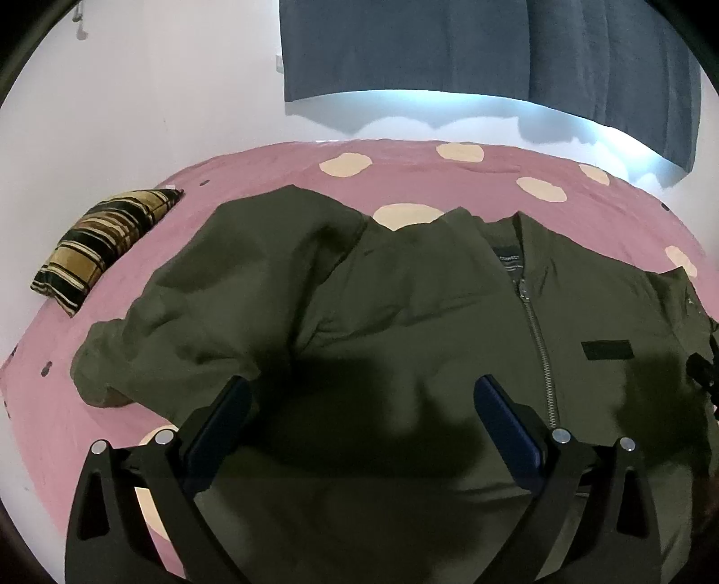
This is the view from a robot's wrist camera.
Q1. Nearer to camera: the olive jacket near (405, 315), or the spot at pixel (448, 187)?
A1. The olive jacket near (405, 315)

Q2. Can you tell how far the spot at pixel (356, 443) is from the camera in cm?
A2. 18.5 cm

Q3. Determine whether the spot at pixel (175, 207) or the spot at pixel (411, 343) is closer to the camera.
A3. The spot at pixel (411, 343)

